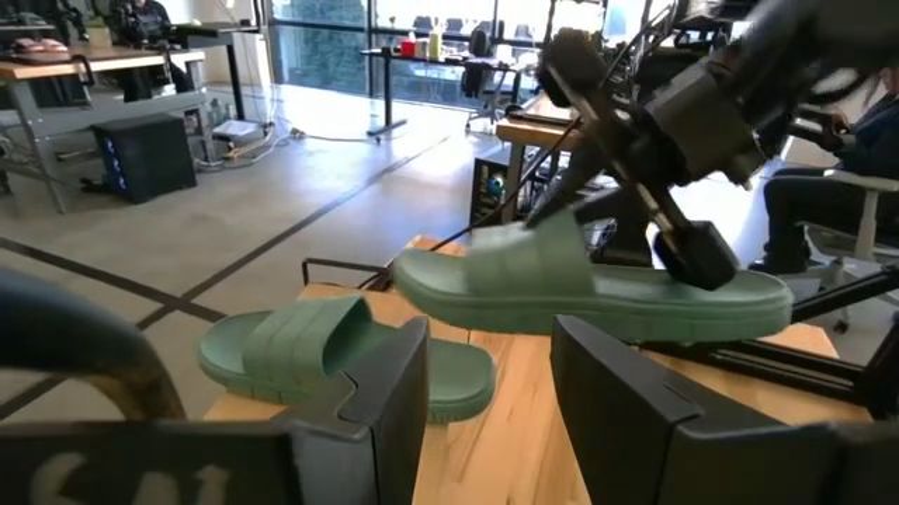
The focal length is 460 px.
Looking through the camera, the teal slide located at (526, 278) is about 285 mm away.
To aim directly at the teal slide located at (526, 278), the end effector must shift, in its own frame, down.
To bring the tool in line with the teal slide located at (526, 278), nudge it right.
